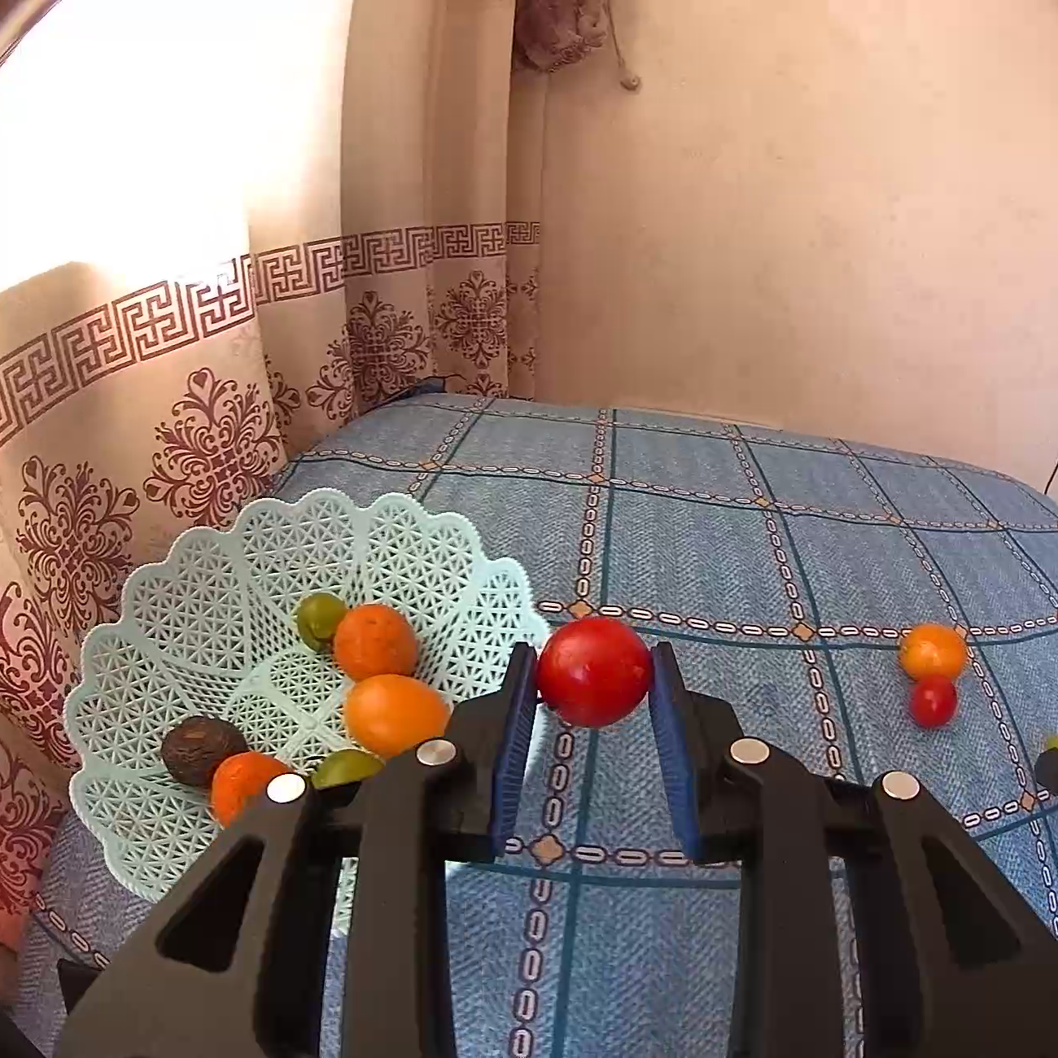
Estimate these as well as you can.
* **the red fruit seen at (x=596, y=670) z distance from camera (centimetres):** 11
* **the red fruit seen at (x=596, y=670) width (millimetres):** 27
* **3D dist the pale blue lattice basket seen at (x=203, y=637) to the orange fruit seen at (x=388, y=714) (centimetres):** 12
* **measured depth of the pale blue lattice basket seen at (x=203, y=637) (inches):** 8
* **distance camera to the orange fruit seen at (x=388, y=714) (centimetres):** 17
